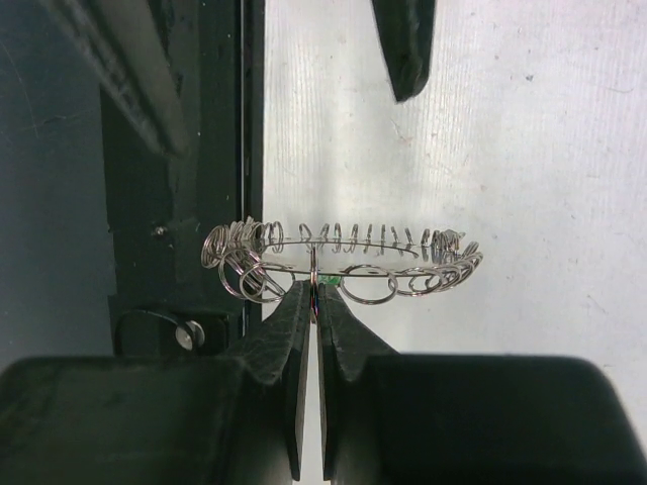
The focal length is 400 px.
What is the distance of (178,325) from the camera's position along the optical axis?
38.5 cm

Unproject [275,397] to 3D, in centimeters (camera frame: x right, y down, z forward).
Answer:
(-0.5, 1.9, 4.7)

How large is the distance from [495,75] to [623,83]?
0.097 m

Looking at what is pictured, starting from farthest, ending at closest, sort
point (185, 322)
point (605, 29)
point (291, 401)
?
point (185, 322) → point (605, 29) → point (291, 401)

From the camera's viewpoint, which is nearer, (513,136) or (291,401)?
(291,401)

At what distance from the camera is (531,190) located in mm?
332

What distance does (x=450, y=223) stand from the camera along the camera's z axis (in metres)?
0.346

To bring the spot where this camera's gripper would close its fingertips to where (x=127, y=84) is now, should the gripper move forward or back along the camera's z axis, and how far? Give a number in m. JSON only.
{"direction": "back", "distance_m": 0.073}

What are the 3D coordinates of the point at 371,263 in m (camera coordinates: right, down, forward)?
(0.045, 0.020, 0.360)

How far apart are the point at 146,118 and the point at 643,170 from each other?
38.0 centimetres

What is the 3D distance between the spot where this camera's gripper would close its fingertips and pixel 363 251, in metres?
0.215

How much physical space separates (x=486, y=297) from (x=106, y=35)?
0.347 meters

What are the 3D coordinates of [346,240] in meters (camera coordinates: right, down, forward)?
(0.022, 0.000, 0.360)

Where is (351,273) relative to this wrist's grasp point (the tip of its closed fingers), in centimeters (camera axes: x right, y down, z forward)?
(3.0, 1.0, 20.7)

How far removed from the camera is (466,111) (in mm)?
330

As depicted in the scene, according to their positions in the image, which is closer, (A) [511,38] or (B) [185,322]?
(A) [511,38]

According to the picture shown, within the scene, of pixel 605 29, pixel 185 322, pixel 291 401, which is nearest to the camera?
pixel 291 401

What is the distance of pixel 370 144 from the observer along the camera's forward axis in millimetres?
345

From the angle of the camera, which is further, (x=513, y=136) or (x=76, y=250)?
(x=76, y=250)

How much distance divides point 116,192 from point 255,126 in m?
0.153

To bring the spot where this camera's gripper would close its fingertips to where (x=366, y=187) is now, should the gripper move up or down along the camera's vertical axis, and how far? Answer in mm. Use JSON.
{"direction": "up", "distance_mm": 66}

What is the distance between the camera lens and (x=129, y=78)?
76 mm

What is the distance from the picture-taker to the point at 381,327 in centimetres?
36.9

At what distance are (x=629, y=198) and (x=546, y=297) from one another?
10.4cm

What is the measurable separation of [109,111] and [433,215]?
31.5 cm

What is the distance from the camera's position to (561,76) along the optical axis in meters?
0.315

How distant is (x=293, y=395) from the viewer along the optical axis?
79 mm
